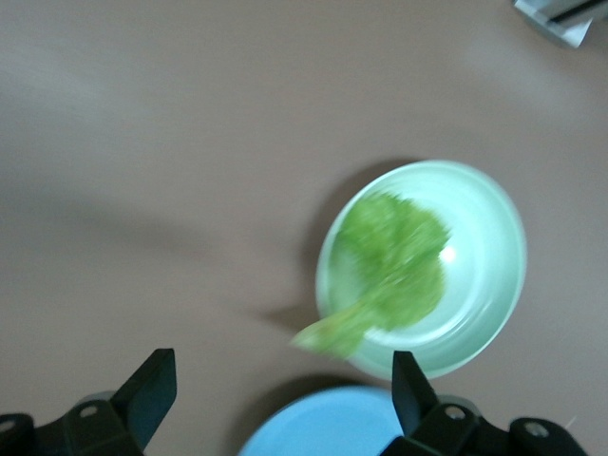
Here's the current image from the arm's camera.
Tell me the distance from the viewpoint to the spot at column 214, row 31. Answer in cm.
Roughly 28.8 centimetres.
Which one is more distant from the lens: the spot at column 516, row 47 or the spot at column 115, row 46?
The spot at column 516, row 47.
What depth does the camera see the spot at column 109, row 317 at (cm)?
Roughly 30.4 centimetres.
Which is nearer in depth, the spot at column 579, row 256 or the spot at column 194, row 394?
The spot at column 194, row 394.
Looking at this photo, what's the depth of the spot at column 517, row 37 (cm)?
Roughly 33.8 centimetres.
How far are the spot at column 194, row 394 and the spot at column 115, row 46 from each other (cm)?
Roughly 29.4 centimetres.
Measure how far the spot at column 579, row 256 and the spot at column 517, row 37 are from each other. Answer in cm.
Roughly 23.3 centimetres.
